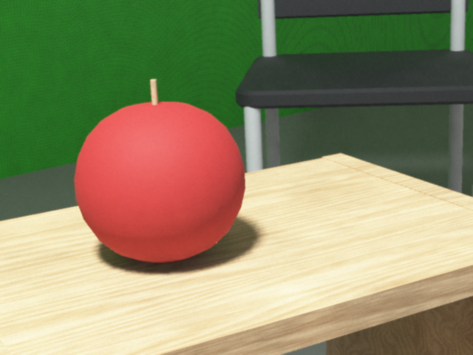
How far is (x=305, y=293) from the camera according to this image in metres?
0.349

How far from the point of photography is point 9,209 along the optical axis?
8.237 feet

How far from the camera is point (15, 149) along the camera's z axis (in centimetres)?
283.4

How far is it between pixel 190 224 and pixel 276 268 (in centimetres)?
4.2

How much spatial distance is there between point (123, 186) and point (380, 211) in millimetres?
141

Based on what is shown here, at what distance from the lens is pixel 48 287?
0.367m

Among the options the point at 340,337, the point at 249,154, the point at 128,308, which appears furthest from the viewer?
the point at 249,154

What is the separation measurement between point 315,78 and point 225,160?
1.273 metres

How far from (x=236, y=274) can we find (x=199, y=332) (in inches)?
2.14

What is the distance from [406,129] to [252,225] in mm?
2832

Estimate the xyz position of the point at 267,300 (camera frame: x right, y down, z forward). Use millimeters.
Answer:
(11, 46, 344)

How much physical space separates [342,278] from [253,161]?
47.24 inches

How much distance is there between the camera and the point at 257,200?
1.529 ft

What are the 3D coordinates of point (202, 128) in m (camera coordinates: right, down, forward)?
(-0.013, -0.020, 0.367)

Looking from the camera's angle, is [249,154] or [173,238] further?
[249,154]

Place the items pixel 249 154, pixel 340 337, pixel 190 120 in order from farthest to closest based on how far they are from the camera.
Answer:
pixel 249 154 → pixel 340 337 → pixel 190 120

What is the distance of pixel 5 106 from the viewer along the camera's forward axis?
2.786m

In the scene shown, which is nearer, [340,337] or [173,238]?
[173,238]

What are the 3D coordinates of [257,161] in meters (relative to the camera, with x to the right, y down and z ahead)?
(0.036, -0.027, 1.560)

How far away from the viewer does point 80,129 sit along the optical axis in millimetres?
2961

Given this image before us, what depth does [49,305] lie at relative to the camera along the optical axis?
1.145 ft

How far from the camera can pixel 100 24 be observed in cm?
293.5

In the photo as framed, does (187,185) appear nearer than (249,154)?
Yes
